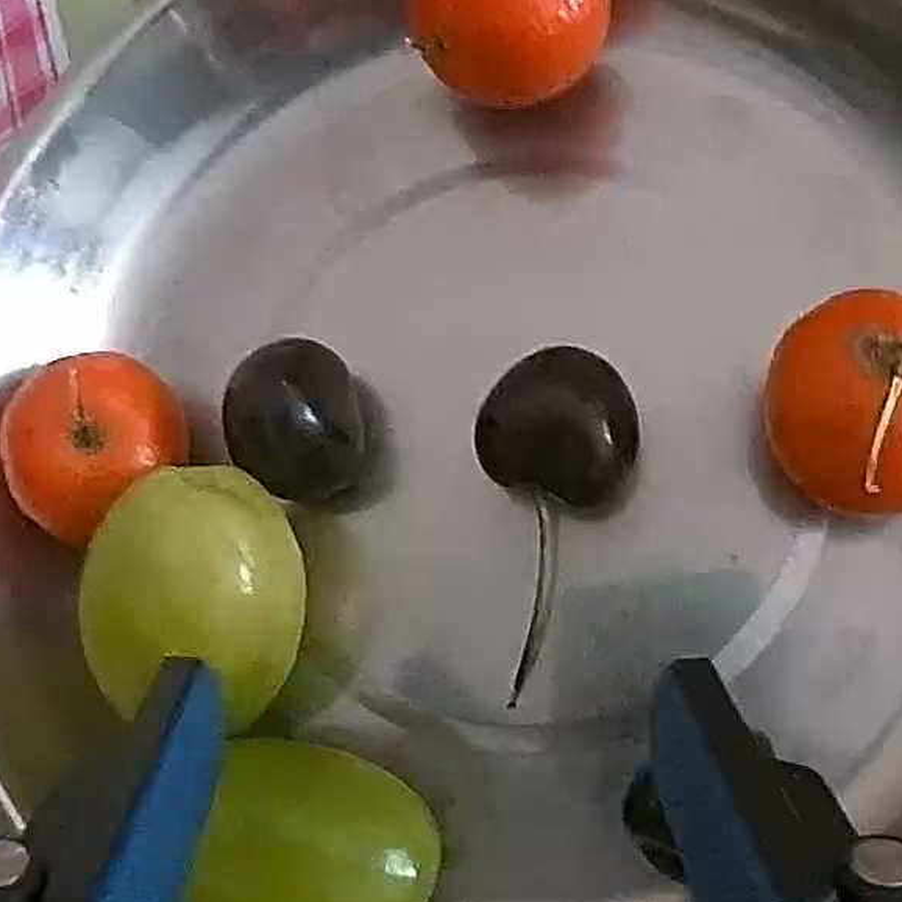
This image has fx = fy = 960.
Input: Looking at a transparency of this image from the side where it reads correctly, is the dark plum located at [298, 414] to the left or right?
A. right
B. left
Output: B
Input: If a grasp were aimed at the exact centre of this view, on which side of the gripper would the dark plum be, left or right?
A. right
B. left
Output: B
